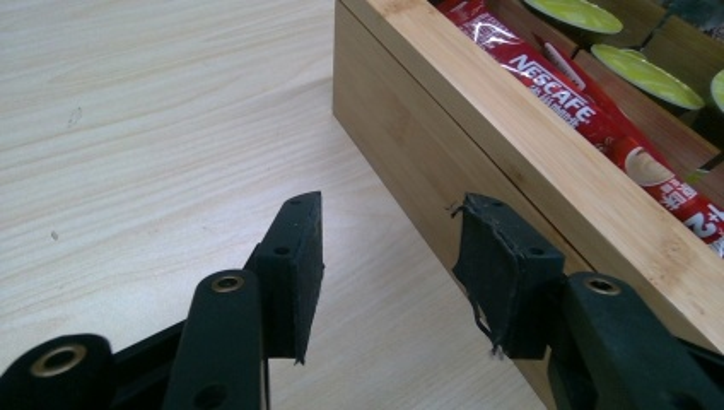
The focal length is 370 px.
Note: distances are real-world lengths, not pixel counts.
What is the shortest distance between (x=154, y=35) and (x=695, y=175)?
0.32m

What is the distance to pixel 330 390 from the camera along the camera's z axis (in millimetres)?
150

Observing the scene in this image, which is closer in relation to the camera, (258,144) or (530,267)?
(530,267)

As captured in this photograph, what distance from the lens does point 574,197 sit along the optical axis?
10.4 cm

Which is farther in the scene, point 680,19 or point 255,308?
point 680,19

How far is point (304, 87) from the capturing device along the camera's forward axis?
0.25m

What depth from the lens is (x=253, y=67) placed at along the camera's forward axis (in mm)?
253

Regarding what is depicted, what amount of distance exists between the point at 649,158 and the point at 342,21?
140 millimetres

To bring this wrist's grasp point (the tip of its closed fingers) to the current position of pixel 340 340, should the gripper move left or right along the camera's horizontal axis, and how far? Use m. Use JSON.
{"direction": "left", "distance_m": 0.019}

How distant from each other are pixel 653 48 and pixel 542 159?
0.487 feet

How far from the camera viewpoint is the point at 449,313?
0.17m

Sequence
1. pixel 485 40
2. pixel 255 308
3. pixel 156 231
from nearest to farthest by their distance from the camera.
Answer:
pixel 255 308, pixel 485 40, pixel 156 231

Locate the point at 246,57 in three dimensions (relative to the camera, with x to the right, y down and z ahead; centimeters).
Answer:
(-8.1, -10.4, 25.8)

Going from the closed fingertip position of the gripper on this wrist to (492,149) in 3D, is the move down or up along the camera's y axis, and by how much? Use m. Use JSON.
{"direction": "up", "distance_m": 0.026}

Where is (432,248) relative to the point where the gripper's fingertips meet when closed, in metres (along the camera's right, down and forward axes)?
(0.026, 0.014, 0.072)

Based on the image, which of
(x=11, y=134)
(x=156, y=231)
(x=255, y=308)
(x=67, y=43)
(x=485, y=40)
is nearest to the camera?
(x=255, y=308)

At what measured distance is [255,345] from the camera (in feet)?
0.19

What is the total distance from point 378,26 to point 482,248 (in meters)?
0.11

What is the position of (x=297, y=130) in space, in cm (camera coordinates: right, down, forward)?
(-3.9, -4.5, 22.4)

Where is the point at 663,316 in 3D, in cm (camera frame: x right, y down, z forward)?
(7.5, 2.8, 9.2)

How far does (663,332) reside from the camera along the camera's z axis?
5.7 cm

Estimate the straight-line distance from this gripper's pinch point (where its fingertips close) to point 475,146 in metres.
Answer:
0.04

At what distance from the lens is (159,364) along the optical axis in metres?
0.07

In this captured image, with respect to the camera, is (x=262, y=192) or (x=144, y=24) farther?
(x=144, y=24)

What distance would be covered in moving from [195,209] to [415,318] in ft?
0.40

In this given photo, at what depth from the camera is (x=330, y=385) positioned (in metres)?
0.15

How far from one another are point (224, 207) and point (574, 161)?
0.16 metres
